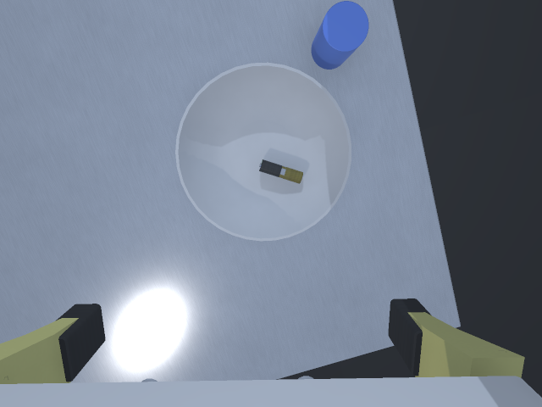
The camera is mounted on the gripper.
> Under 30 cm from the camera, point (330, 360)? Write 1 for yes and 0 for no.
0
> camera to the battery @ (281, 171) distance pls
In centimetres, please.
Roughly 35.0 cm.
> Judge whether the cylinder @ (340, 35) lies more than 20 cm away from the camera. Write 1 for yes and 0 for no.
1
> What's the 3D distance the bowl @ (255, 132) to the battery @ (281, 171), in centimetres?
Approximately 5.6 cm.
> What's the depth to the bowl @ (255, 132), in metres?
The camera is 0.357 m from the bowl @ (255, 132).
